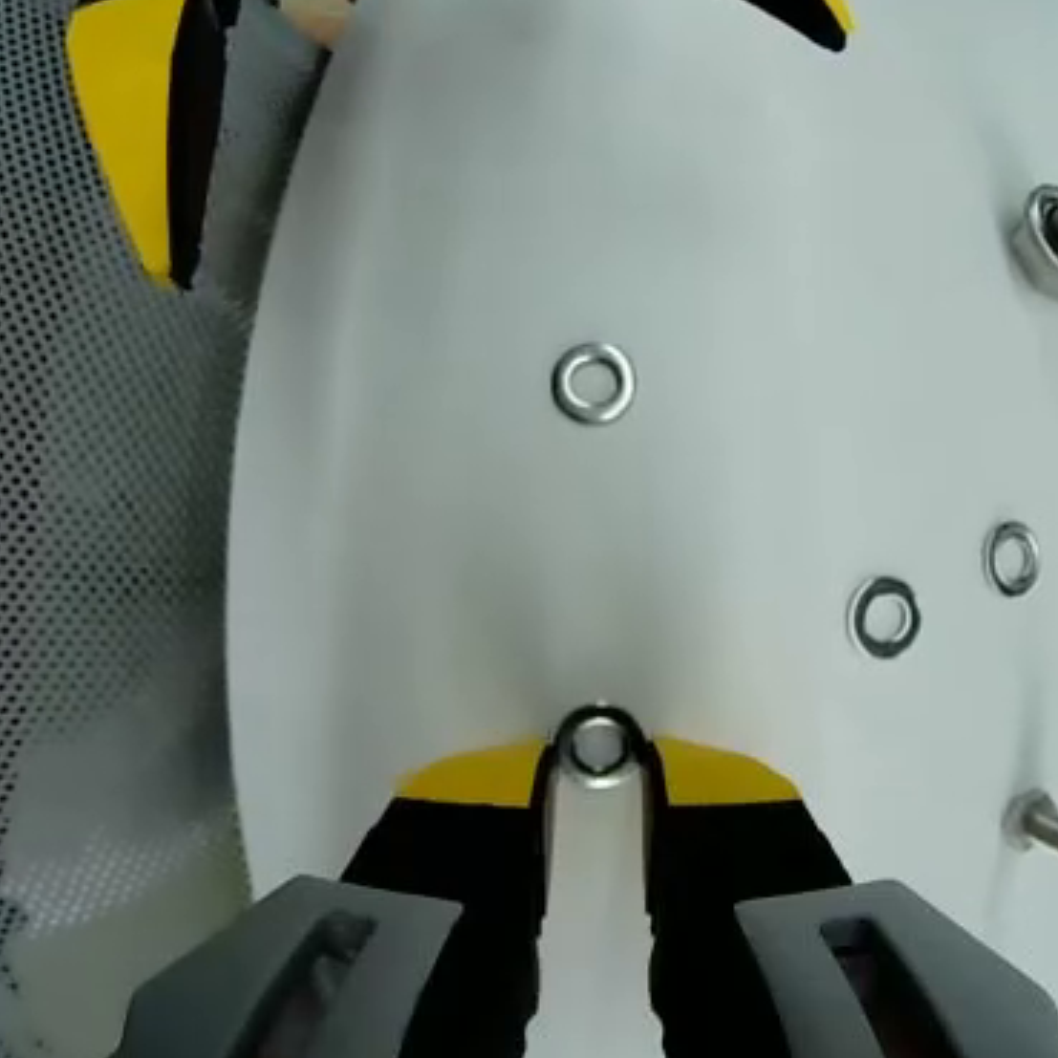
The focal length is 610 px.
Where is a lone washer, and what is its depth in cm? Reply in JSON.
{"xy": [594, 382], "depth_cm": 14.0}
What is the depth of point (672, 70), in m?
0.159
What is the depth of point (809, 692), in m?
0.123
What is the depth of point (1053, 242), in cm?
12.3
